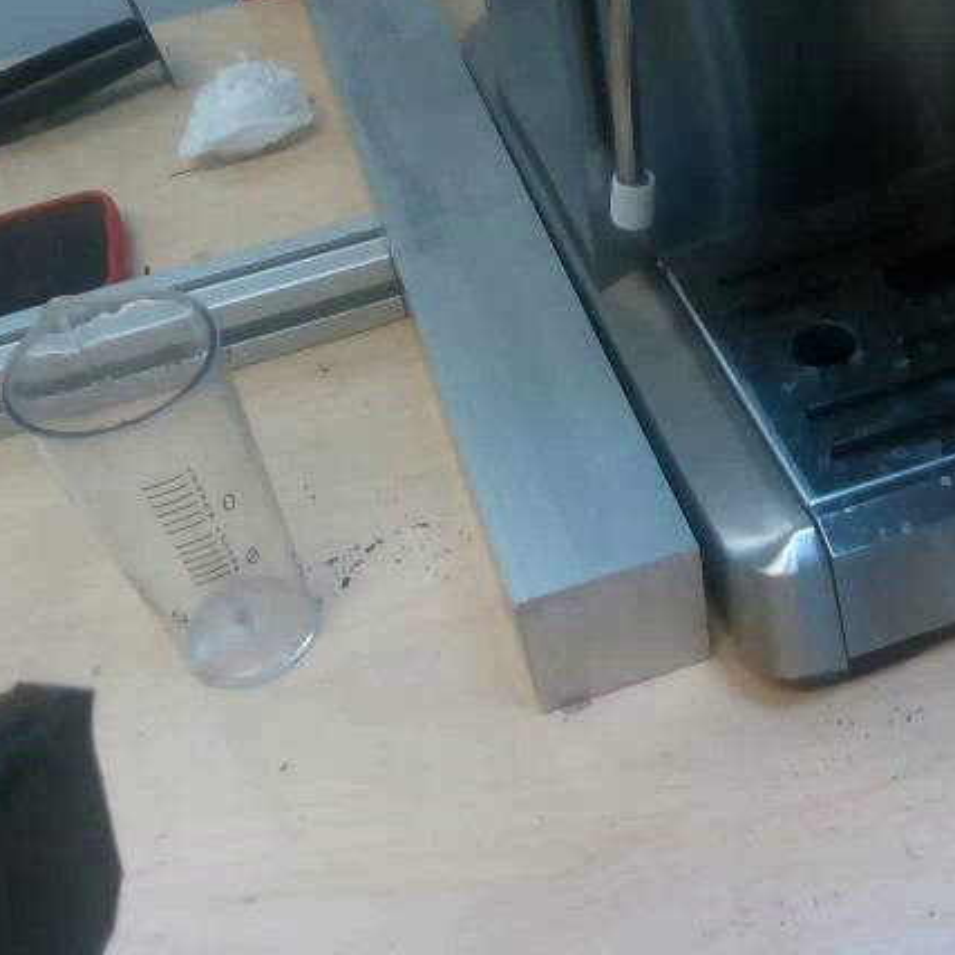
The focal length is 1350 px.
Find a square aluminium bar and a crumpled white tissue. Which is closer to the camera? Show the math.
Square aluminium bar: pixel (519, 396), depth ≈ 40.0 cm
Crumpled white tissue: pixel (244, 106), depth ≈ 57.1 cm
Compare the depths: 40.0 < 57.1
Answer: square aluminium bar
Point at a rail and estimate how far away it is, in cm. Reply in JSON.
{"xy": [311, 294], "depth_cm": 48.4}
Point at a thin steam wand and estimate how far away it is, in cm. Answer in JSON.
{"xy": [625, 83], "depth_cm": 37.6}
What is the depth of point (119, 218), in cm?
54.9
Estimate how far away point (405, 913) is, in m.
0.347
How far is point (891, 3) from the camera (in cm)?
39.1
